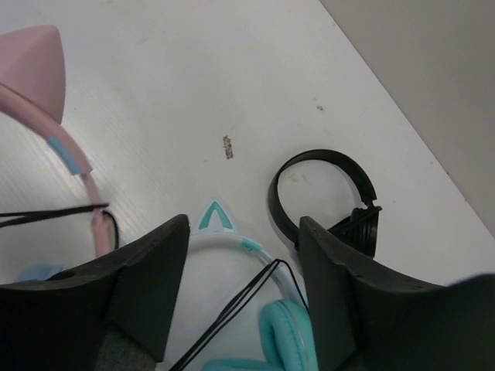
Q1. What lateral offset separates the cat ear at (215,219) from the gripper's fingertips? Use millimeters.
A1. left by 39 mm

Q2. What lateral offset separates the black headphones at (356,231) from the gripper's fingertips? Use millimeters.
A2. right by 132 mm

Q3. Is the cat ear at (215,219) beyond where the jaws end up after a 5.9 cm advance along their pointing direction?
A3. yes

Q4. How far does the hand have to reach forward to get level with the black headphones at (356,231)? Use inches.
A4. 4.6 in

